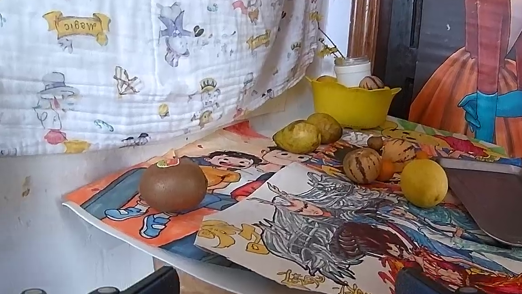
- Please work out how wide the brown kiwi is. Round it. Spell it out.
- four centimetres
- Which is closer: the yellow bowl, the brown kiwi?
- the brown kiwi
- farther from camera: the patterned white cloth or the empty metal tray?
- the empty metal tray
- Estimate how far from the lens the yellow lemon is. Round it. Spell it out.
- thirty-six centimetres
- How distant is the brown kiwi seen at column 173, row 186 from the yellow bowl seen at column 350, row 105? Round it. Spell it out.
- forty-nine centimetres
